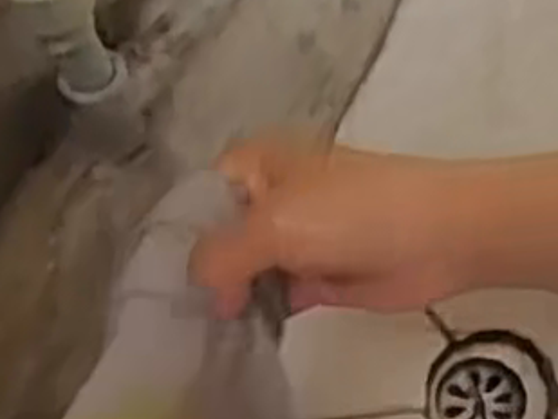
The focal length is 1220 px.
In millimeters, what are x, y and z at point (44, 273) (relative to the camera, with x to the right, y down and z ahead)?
(-111, 30, 589)

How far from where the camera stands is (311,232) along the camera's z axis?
40.9 cm

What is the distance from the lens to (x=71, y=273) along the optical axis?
0.598 metres

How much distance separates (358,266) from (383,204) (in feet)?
0.078

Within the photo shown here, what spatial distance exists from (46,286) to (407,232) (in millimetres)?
237

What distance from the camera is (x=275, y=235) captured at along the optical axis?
407mm

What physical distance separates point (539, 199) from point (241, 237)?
10.3 centimetres

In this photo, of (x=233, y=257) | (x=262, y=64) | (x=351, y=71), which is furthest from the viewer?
(x=351, y=71)

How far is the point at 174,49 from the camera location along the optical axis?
1.891ft

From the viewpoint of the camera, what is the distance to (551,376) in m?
0.737

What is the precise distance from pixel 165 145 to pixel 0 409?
0.490ft

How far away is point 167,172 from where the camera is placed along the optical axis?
0.617 m

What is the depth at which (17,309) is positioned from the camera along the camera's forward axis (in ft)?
1.912

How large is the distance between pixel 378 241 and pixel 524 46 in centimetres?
49.5

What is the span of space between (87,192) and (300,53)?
8.31 inches

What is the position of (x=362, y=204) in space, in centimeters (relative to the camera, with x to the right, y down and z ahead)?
(2.8, -0.2, 41.0)

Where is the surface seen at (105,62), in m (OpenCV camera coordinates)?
(-0.076, -0.065, 0.548)

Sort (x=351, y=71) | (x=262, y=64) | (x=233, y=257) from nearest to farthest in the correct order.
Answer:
(x=233, y=257) < (x=262, y=64) < (x=351, y=71)

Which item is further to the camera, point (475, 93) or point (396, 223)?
point (475, 93)

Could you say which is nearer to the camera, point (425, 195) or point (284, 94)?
point (425, 195)

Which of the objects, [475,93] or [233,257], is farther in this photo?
[475,93]

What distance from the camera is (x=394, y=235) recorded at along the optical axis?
414 mm

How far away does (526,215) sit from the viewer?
1.359 feet
